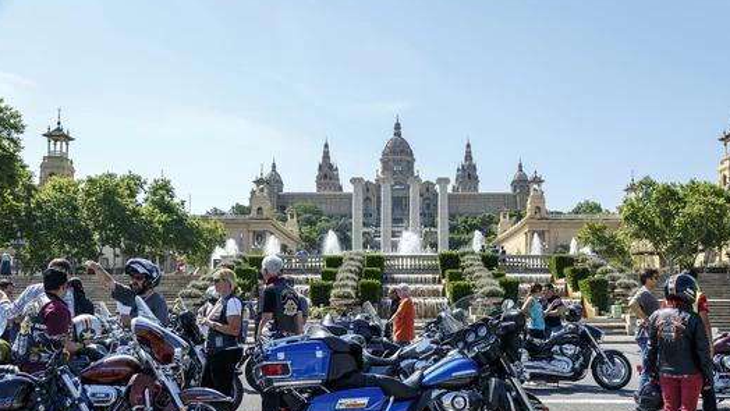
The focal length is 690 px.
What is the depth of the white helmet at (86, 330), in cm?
639.5
